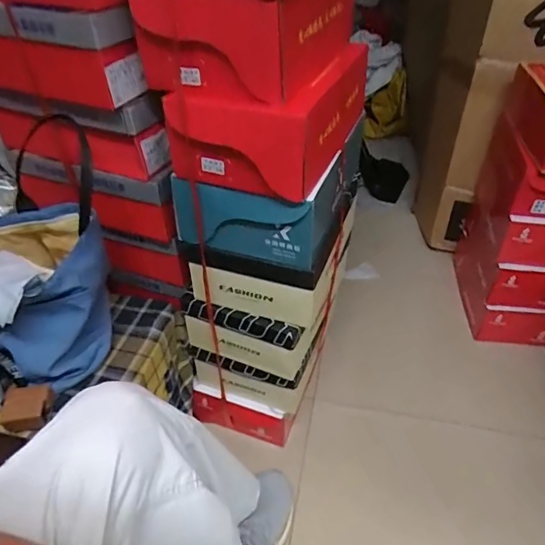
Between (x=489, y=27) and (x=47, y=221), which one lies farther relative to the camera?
(x=489, y=27)

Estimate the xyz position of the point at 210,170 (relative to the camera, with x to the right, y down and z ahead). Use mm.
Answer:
(-81, -132, 597)

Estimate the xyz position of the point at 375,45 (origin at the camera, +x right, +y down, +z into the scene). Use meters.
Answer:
(0.395, -0.870, 1.764)

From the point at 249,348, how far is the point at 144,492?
0.415 metres

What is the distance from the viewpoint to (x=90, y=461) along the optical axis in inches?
14.06

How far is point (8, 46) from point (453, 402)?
41.68 inches

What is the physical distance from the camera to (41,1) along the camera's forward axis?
0.532m

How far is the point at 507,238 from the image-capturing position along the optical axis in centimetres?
96.7

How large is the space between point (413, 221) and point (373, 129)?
577mm

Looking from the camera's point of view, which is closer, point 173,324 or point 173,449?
point 173,449

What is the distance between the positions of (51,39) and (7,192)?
36.5cm

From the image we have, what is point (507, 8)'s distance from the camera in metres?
1.013

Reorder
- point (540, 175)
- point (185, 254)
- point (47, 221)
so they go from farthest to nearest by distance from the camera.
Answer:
point (540, 175)
point (185, 254)
point (47, 221)

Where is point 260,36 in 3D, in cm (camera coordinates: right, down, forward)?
(-1.5, -29.8, 58.0)

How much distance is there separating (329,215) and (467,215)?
75.8 centimetres

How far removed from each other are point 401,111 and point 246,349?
151.3 centimetres

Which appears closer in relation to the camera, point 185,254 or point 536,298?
point 185,254

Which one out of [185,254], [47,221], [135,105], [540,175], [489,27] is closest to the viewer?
[135,105]

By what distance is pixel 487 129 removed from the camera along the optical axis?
3.839 ft

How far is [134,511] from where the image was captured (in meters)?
0.372

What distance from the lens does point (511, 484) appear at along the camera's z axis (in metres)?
0.917

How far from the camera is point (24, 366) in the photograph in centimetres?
68.5

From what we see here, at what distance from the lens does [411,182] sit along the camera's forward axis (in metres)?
1.642
